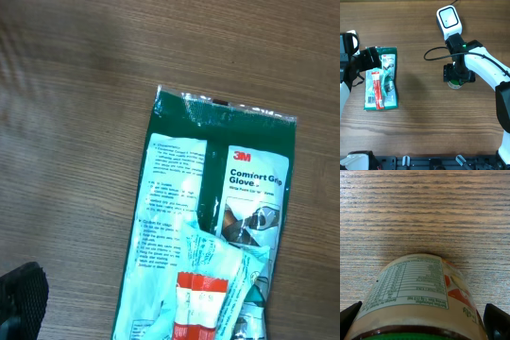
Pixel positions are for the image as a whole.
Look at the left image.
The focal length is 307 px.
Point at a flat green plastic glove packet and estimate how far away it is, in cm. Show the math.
Location: (225, 189)
Edges: (134, 213), (278, 238)
Size in the image = sqrt((278 - 134)^2 + (238 - 213)^2) = 146 px
Physical size: about 12.6 cm
Depth = focal length * physical size / size in the image = 307 * 12.6 / 146 = 26.5 cm
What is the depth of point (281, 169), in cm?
28.2
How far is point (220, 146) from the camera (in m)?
0.28
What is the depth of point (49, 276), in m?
0.25
